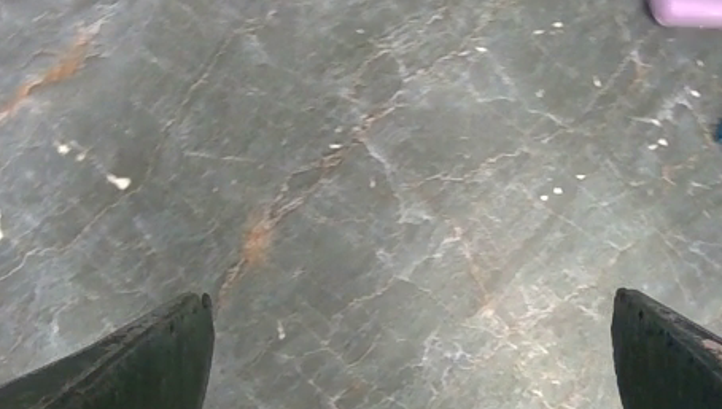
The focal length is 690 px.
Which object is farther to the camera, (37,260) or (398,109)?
(398,109)

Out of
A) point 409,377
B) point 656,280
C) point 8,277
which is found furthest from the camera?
point 656,280

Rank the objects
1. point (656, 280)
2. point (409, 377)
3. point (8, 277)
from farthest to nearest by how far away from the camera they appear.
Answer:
point (656, 280) → point (409, 377) → point (8, 277)

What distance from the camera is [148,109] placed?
0.916ft

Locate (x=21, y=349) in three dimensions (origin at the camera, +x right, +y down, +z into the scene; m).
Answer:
(-0.125, 0.054, 0.263)

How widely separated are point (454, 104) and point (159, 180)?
0.127 m

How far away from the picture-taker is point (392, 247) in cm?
29.1

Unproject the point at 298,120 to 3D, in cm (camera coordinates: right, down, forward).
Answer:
(-2.5, -3.5, 28.9)

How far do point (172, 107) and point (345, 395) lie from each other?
0.444 ft

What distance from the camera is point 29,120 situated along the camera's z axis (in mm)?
271

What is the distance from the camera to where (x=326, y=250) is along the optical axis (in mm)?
286

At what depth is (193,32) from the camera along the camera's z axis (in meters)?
0.285

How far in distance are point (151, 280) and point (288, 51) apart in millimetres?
108

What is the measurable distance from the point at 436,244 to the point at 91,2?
0.553 feet

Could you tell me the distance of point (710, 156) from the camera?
0.322 meters

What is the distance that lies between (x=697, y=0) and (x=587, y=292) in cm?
14.3

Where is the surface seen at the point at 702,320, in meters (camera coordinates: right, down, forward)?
(0.162, 0.055, 0.313)

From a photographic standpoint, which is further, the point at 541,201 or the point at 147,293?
the point at 541,201

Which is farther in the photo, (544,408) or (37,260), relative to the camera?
(544,408)

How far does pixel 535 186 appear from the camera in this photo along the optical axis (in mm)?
304

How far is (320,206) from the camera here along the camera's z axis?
0.287 m

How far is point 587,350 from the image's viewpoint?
0.302 metres

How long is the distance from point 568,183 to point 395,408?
0.126 metres
